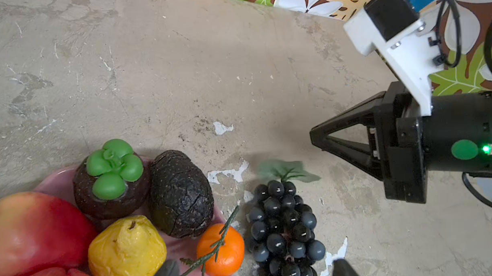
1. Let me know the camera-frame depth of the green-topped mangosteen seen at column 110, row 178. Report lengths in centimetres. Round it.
22 cm.
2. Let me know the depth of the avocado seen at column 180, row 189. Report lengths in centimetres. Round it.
24 cm.
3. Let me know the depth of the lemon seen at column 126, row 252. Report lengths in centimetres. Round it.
20 cm.
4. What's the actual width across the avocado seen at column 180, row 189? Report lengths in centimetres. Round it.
It's about 5 cm across.
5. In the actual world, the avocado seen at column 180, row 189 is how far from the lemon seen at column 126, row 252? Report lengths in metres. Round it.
Around 0.06 m, point to point.
